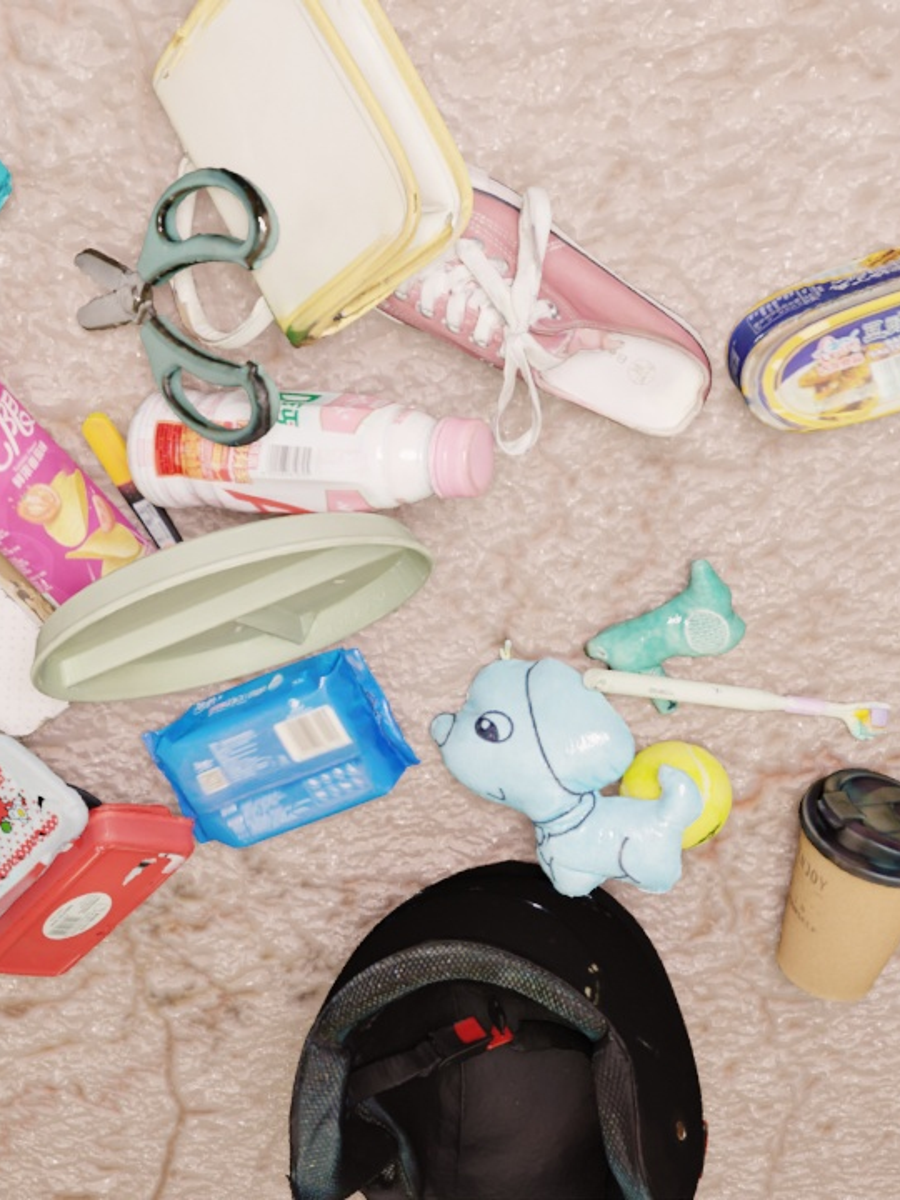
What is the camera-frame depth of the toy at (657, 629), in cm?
90.1
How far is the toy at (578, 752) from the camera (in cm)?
91.1
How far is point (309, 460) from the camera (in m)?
0.780
